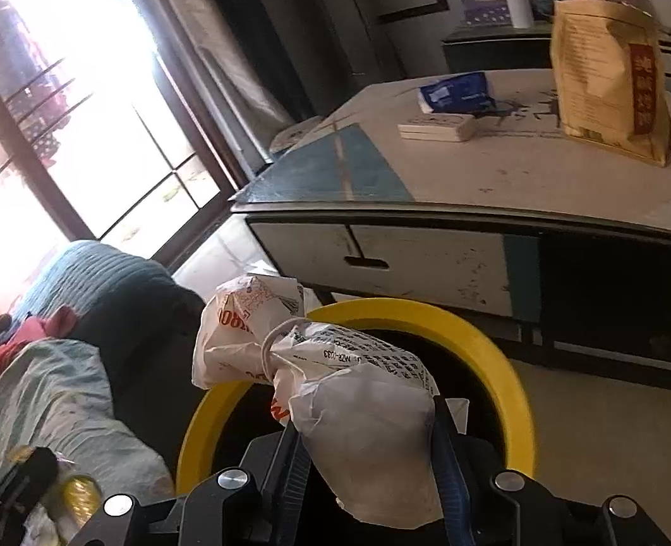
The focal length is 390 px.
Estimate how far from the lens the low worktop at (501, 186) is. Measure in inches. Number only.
20.6
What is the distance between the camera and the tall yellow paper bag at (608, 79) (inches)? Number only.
15.7
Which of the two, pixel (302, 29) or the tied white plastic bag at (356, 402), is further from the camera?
pixel (302, 29)
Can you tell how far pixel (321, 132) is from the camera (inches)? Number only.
39.6
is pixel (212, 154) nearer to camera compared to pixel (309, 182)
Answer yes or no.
no
